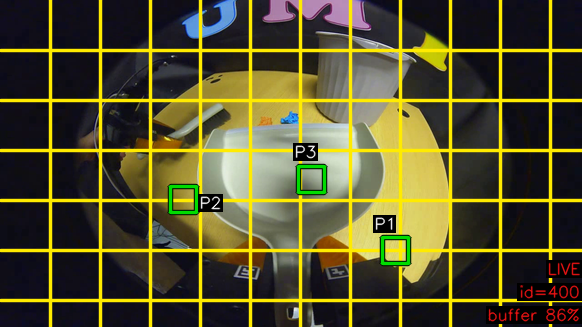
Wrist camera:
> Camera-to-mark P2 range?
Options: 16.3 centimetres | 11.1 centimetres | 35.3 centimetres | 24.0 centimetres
24.0 centimetres
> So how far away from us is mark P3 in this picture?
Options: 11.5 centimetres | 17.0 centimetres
17.0 centimetres
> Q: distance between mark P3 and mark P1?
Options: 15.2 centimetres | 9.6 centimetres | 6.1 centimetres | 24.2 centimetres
24.2 centimetres
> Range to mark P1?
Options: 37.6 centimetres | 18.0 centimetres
18.0 centimetres
